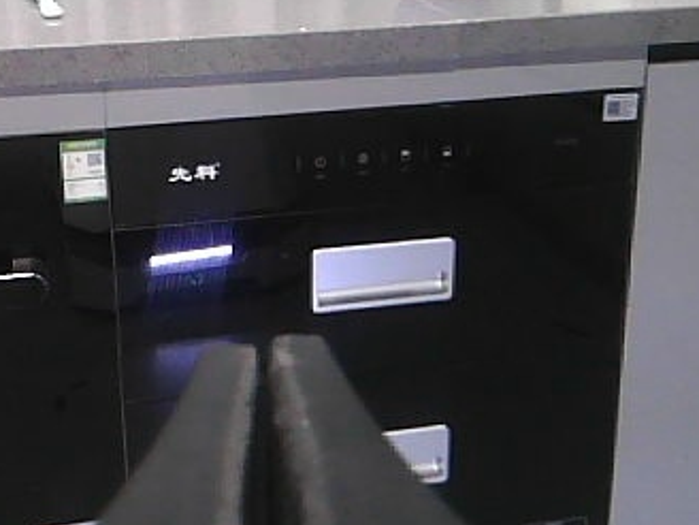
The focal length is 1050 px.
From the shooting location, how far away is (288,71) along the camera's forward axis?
41.49 inches

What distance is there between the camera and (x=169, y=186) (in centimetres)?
106.5

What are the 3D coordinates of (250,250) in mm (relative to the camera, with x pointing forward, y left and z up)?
(1118, 104, 12)

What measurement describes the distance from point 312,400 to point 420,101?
1026 millimetres

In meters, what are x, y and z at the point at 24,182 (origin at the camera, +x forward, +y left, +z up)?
(1.024, 0.322, 0.078)

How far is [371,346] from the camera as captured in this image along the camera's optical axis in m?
1.21

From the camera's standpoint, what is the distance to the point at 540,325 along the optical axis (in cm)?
127.5

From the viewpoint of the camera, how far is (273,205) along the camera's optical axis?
110.5 cm

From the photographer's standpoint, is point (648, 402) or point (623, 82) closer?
point (623, 82)

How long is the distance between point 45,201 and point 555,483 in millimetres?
709

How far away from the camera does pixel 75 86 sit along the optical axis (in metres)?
1.00

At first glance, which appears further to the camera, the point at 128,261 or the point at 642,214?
the point at 642,214

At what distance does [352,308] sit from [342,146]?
18.7 cm

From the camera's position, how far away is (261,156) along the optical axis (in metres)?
1.08

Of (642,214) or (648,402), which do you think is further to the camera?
(648,402)

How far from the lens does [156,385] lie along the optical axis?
3.764 feet

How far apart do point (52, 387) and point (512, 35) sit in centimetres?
61.1

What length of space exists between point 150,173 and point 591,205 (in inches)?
19.74

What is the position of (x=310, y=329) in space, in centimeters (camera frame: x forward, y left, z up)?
(117.0, 4.3, -7.3)

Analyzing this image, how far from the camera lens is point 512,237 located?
121.1 centimetres

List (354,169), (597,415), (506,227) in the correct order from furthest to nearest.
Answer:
(597,415) > (506,227) > (354,169)

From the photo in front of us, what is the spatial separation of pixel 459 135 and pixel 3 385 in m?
0.55

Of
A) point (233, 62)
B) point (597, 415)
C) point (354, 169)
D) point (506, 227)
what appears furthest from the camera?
point (597, 415)
